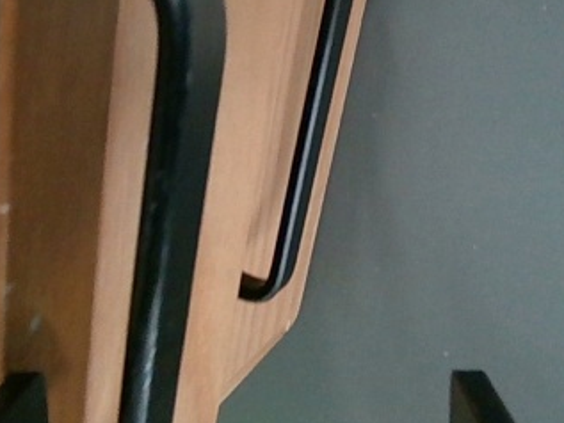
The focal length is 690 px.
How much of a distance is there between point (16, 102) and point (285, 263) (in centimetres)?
18.1

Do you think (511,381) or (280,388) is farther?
(280,388)

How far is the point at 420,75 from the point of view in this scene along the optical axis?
1.266 ft

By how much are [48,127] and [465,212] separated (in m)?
0.301

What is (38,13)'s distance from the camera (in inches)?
5.15

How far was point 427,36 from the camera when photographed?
37.6cm

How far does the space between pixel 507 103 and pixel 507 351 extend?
0.494 ft

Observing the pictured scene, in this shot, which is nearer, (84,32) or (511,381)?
(84,32)

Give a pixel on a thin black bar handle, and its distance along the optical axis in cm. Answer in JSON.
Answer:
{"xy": [166, 239], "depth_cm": 13.3}

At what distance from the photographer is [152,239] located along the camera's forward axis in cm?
13.4

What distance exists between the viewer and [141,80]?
0.173 metres

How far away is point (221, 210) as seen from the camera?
26.6 cm

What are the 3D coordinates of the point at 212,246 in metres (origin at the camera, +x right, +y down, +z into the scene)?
(-0.027, 0.013, 0.268)

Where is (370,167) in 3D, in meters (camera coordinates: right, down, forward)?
(0.055, -0.027, 0.420)

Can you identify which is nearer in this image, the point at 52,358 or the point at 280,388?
the point at 52,358

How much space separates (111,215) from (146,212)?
4.8 centimetres

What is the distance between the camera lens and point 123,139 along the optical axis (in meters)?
0.174

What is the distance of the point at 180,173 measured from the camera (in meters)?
0.129
